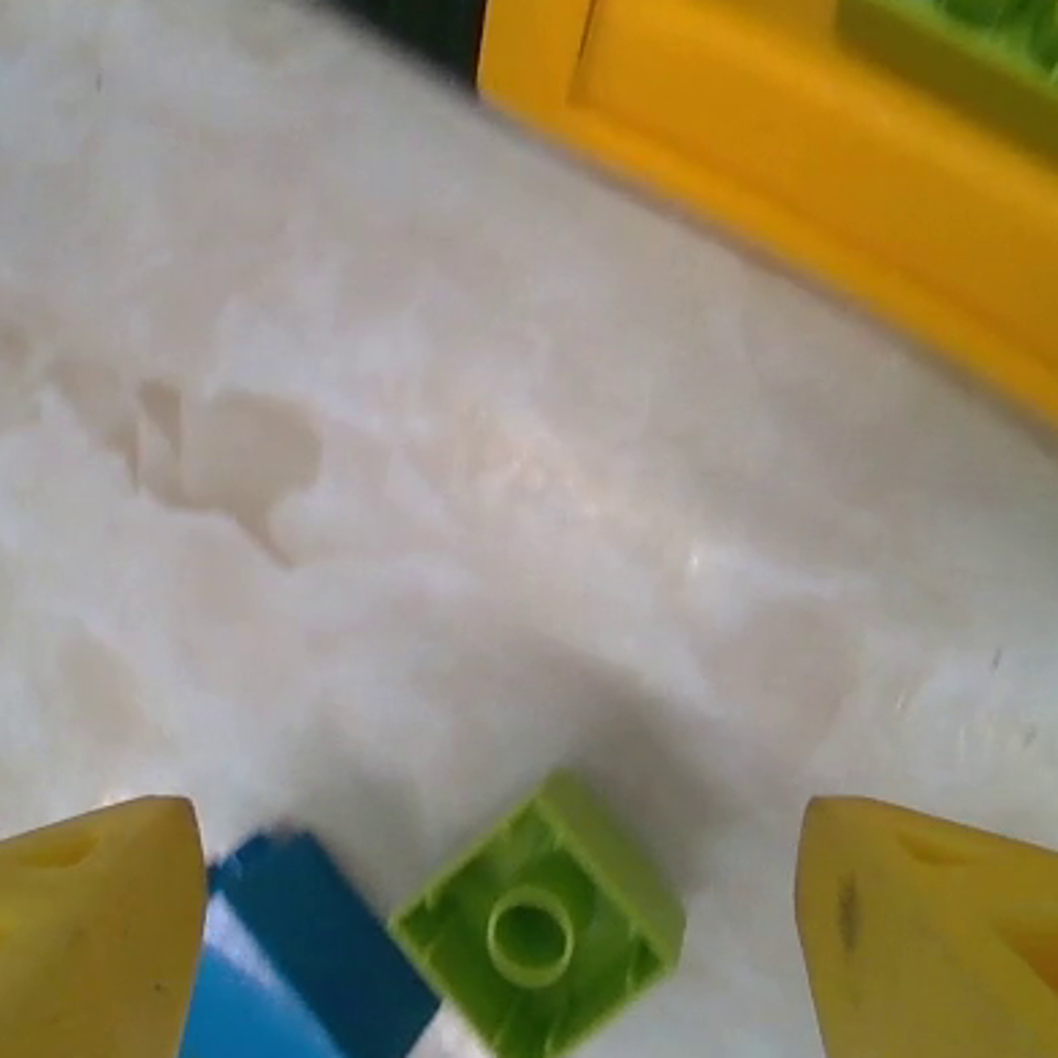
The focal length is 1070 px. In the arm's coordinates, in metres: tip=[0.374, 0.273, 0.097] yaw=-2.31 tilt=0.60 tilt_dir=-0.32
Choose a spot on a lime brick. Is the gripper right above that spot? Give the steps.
Lime brick: at (535, 921)
Going straight down, the gripper lands at: (638, 705)
Gap right in the picture: about -0.013 m
Gap up in the picture: about -0.030 m
Picture right, in the arm's axes = (cos(yaw), sin(yaw)) = (cos(-2.31), sin(-2.31)) = (-0.674, -0.739)
Picture up, in the arm's axes = (-sin(yaw), cos(yaw)) = (0.739, -0.674)
Move = gap right * picture right + gap up * picture up = -0.013 * (-0.674, -0.739) + (-0.030) * (0.739, -0.674) = (-0.013, 0.030) m
Target = tip + move = (0.374, 0.273) + (-0.013, 0.030) = (0.361, 0.303) m
Length of the move = sqrt((-0.013)^2 + 0.030^2) = 0.033 m
Lined up (within 0.02 m)? 0.033 >= 0.02, so no
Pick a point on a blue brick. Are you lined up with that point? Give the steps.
Blue brick: at (291, 994)
Going straight down, the gripper lands at: (638, 705)
Gap right in the picture: about -0.047 m
Gap up in the picture: about -0.039 m
Picture right, in the arm's axes = (cos(yaw), sin(yaw)) = (cos(-2.31), sin(-2.31)) = (-0.674, -0.739)
Picture up, in the arm's axes = (-sin(yaw), cos(yaw)) = (0.739, -0.674)
Move = gap right * picture right + gap up * picture up = -0.047 * (-0.674, -0.739) + (-0.039) * (0.739, -0.674) = (0.003, 0.061) m
Target = tip + move = (0.374, 0.273) + (0.003, 0.061) = (0.377, 0.334) m
Length of the move = sqrt(0.003^2 + 0.061^2) = 0.061 m
Lined up (within 0.02 m)? 0.061 >= 0.02, so no
